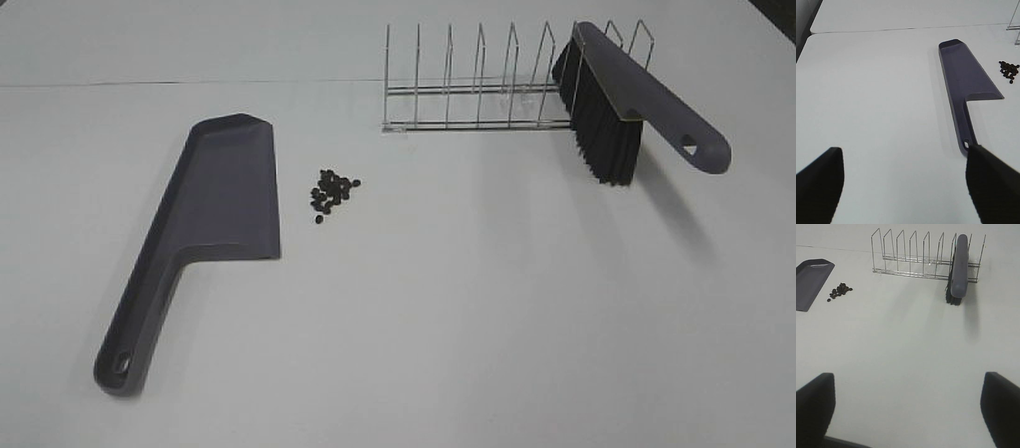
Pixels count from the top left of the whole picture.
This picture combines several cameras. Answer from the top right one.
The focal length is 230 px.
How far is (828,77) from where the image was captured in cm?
53.8

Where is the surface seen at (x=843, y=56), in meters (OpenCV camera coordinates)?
(-0.168, -0.142, 0.586)

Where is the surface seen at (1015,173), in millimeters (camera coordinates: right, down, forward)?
(42, 24, 91)

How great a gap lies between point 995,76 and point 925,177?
0.289 m

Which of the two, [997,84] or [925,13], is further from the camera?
[925,13]

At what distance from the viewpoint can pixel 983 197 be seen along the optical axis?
10.3 centimetres

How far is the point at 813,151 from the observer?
1.359 feet

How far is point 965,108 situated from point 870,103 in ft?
0.641

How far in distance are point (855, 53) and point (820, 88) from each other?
141 millimetres

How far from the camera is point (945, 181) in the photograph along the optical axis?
1.219ft

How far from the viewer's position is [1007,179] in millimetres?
86

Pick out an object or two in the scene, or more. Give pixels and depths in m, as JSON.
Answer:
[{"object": "coffee beans", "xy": [1009, 69], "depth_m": 0.532}]

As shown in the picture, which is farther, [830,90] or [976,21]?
[976,21]

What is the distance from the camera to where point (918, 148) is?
0.411 metres

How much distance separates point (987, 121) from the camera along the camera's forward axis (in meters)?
0.446

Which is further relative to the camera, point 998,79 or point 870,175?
point 998,79

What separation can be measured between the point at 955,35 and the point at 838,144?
0.427m

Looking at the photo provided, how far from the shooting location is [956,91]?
19.41 inches
